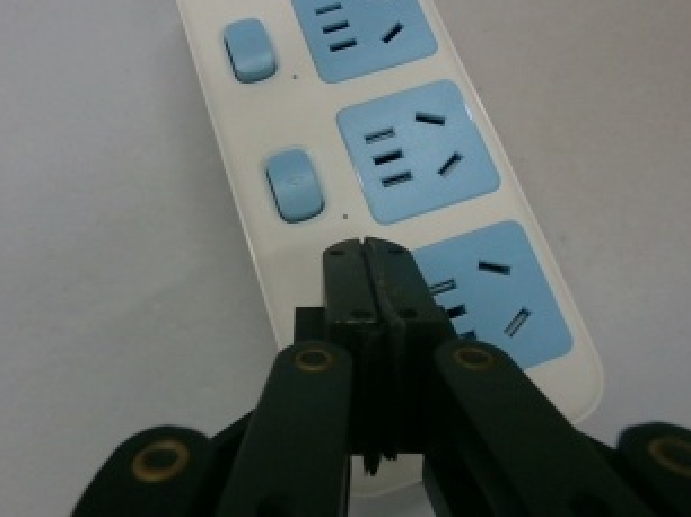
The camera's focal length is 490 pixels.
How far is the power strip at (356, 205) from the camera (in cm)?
12.7
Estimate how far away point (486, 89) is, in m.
0.17
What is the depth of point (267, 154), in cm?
12.7
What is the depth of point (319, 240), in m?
0.12
